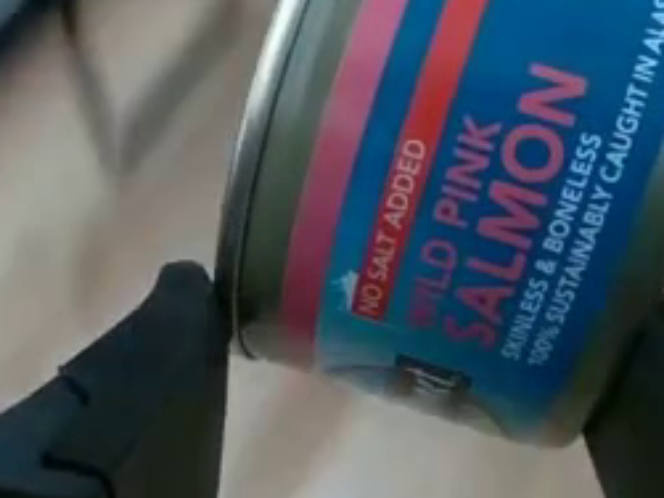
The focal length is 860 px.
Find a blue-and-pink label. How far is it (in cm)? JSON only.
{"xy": [530, 14], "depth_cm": 8.2}
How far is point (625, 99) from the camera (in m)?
0.081
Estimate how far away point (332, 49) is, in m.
0.084
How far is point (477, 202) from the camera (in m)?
0.084
